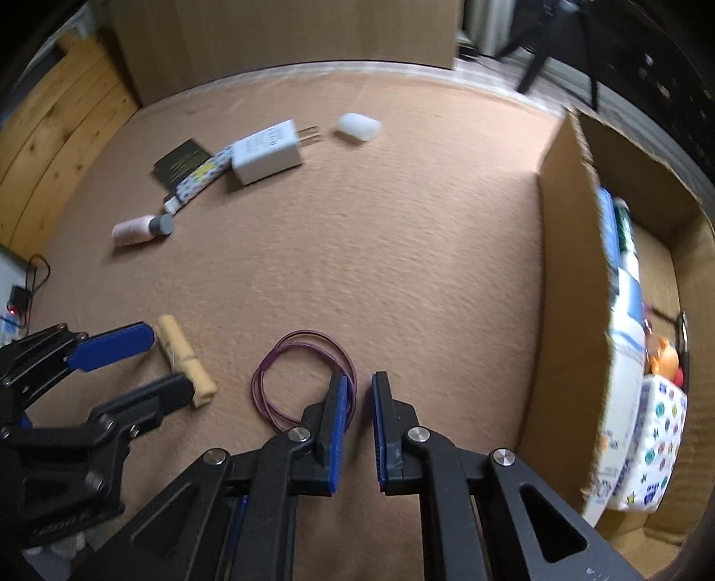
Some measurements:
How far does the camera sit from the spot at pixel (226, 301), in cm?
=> I'd say 14.8 centimeters.
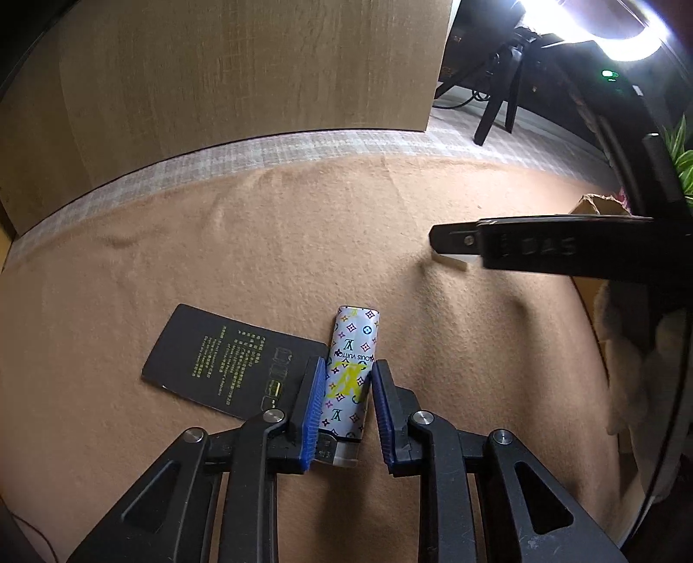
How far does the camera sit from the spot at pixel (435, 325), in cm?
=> I'd say 15.2 centimeters.
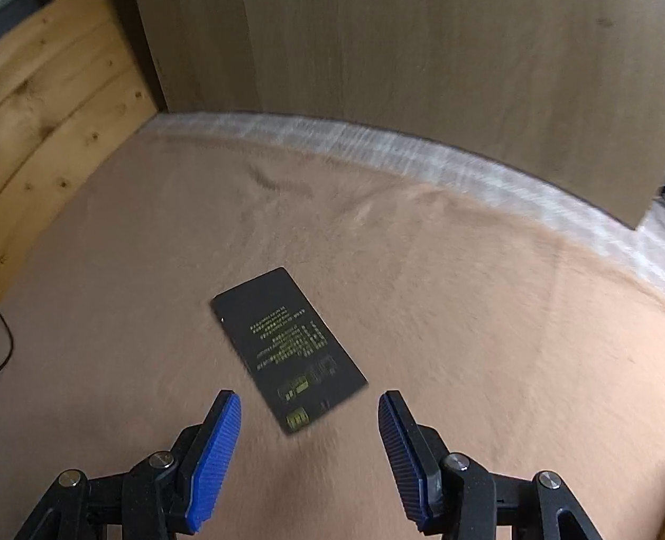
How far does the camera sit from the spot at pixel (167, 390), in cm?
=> I'd say 16.9 centimeters.
